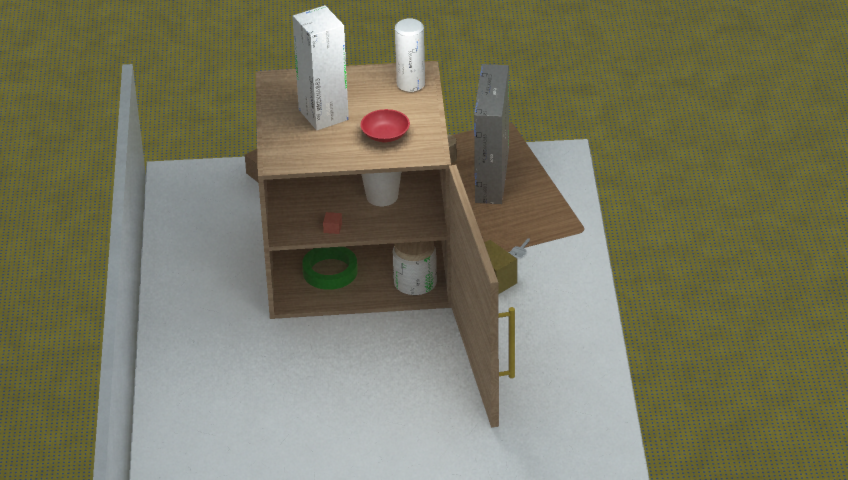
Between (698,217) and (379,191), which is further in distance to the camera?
(698,217)

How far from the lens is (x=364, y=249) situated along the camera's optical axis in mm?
4654

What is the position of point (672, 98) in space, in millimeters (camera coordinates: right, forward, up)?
(668, 6517, 380)

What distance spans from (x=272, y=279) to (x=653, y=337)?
4.945 ft

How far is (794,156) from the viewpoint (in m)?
6.308

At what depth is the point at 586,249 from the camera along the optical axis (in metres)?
4.655

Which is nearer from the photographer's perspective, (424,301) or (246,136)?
(424,301)

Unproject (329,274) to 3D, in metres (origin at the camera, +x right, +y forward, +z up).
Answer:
(-0.179, 4.599, -0.065)

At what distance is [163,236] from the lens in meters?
4.714

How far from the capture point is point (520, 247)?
4658mm

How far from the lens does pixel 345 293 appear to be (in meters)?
4.555

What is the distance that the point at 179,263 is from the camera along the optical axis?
465.0cm

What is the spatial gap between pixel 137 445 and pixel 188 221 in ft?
2.058

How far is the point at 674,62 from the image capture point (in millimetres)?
6646

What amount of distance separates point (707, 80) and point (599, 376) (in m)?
2.347

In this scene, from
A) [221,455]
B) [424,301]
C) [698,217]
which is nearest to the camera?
[221,455]

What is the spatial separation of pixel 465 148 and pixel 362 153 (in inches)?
23.44

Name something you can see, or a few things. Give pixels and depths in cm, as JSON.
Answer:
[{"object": "bowl", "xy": [385, 125], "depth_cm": 440.4}]
